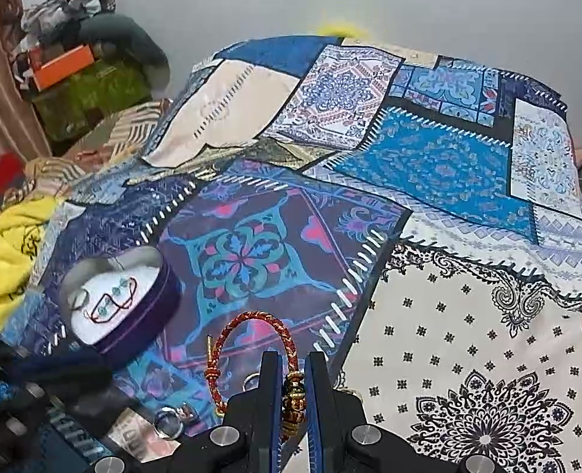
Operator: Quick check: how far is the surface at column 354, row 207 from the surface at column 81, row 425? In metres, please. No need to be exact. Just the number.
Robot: 0.28
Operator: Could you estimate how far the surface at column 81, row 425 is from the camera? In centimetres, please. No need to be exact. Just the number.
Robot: 19
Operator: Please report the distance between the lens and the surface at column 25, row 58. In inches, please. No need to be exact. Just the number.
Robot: 51
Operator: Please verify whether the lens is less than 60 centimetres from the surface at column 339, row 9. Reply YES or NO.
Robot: NO
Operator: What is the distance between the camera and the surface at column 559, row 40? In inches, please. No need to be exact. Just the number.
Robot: 36
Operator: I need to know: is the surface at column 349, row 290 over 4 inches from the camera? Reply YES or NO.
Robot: YES
